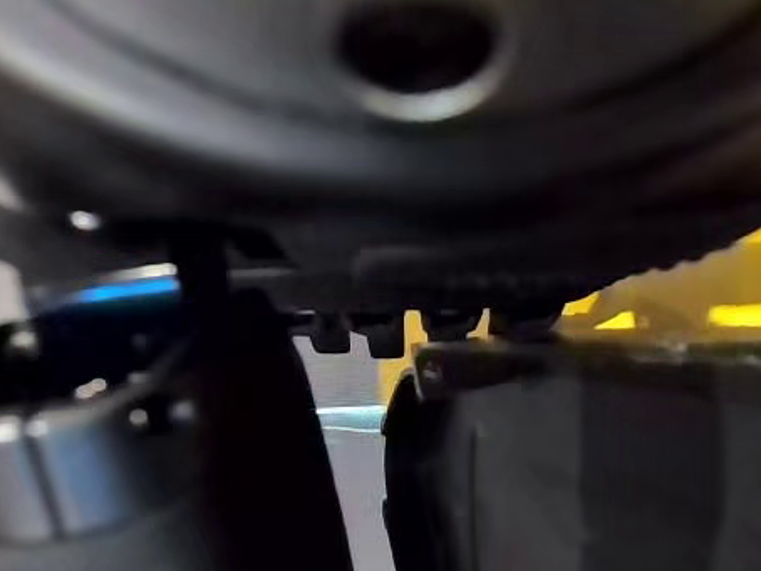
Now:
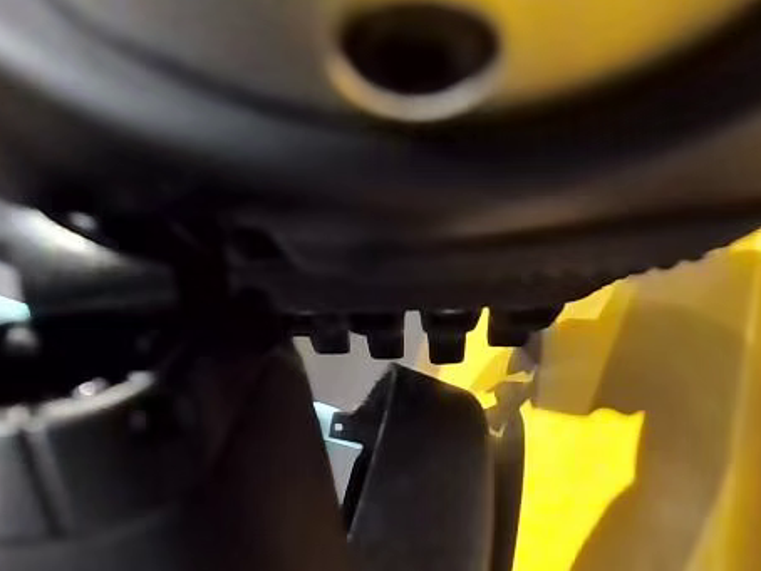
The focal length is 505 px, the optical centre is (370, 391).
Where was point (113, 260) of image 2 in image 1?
moved
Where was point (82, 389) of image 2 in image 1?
on the gripper
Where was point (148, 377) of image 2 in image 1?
on the gripper
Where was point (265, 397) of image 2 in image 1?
on the gripper
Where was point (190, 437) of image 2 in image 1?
on the gripper
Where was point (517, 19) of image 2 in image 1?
moved
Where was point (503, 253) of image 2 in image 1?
on the gripper
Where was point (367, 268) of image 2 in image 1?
on the gripper
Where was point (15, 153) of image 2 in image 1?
on the gripper
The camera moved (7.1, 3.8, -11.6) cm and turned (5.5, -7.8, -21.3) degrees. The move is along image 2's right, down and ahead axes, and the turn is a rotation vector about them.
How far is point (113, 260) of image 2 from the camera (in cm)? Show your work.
Match in image 1: it moved, so can't triangulate
Depth by eye: about 5.2 cm
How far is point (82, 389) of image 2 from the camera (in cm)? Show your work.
Match in image 1: it moves with the camera, so can't triangulate
Depth by eye: about 4.9 cm
